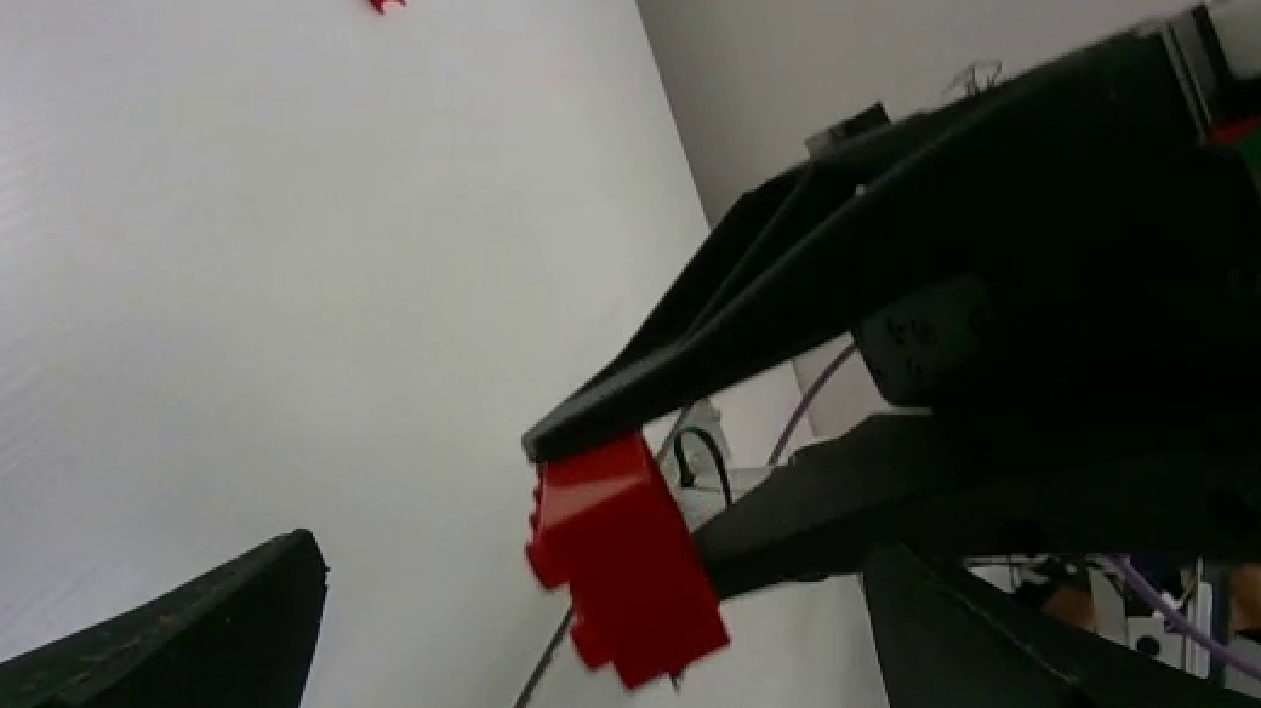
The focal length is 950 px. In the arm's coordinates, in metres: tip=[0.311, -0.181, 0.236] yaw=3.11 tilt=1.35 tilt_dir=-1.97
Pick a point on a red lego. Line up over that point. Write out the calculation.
Red lego: pixel (609, 532)
Spot straight below the gripper: (589, 555)
Error right in the image ≈ -0.001 m
Error up in the image ≈ 0.003 m
Image right, in the arm's axes = (cos(yaw), sin(yaw)) = (cos(3.11), sin(3.11)) = (-1.000, 0.032)
Image up, in the arm's axes = (-sin(yaw), cos(yaw)) = (-0.032, -1.000)
Move = error right × image right + error up × image up = -0.001 × (-1.000, 0.032) + 0.003 × (-0.032, -1.000) = (0.001, -0.003) m
Target = tip + move = (0.311, -0.181) + (0.001, -0.003) = (0.312, -0.184) m
Length of the move = √(0.001² + (-0.003)²) = 0.003 m
Lined up before the move (within 0.02 m)? 0.003 < 0.02, so yes
